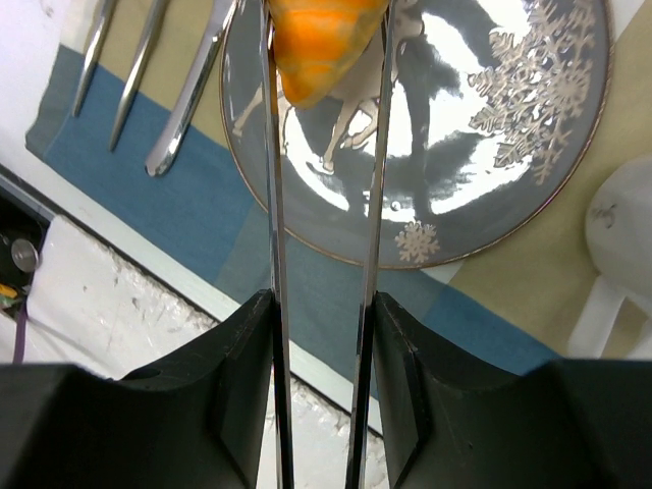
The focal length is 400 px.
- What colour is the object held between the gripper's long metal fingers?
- Orange
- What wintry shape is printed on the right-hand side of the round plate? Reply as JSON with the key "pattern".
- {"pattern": "snowflake"}
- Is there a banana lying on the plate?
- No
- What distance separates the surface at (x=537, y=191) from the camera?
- Maybe 214 mm.
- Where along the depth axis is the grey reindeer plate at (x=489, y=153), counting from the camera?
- 224 mm or so.
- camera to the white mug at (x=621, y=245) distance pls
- 159 mm, roughly.
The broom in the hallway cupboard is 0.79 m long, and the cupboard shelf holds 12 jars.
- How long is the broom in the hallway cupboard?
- The broom in the hallway cupboard is 0.79 m long.
